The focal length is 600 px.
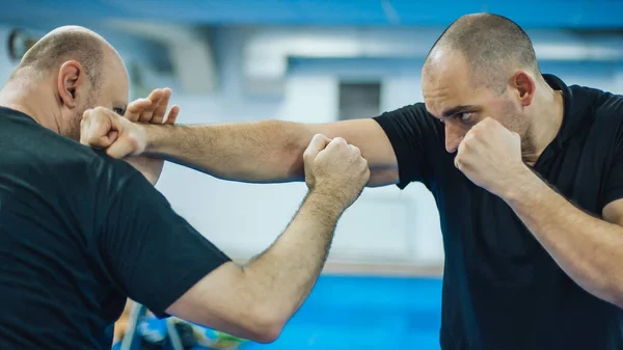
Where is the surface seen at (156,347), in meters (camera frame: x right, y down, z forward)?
(-1.03, 1.14, 3.96)

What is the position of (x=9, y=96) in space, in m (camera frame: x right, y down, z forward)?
(-0.62, -0.16, 1.22)

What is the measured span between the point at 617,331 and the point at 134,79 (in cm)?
627

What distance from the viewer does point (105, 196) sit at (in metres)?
1.04

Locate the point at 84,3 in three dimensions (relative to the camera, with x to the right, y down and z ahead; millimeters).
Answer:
(-1921, -1451, 5070)

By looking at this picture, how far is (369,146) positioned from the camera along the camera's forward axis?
1611mm

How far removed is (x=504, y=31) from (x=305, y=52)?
486 centimetres

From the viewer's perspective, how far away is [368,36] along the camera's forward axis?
6.23 m

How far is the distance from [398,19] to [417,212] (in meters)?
2.20

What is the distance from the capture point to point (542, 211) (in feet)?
4.11

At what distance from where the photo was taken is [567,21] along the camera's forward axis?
543 centimetres

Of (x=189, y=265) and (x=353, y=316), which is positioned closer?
(x=189, y=265)

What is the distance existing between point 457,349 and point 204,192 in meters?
5.88

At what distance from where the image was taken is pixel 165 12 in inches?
211

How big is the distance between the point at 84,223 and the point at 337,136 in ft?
2.52

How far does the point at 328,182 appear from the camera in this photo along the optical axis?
136 centimetres

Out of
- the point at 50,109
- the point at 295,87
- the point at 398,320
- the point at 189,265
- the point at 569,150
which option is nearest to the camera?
the point at 189,265

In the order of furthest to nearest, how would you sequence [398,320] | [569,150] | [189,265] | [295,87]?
[295,87] > [398,320] > [569,150] > [189,265]

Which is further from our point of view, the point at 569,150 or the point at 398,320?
the point at 398,320

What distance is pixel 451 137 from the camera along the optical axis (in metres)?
1.48

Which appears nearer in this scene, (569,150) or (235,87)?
(569,150)

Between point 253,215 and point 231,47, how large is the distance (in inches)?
78.2

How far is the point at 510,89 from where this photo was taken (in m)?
1.46
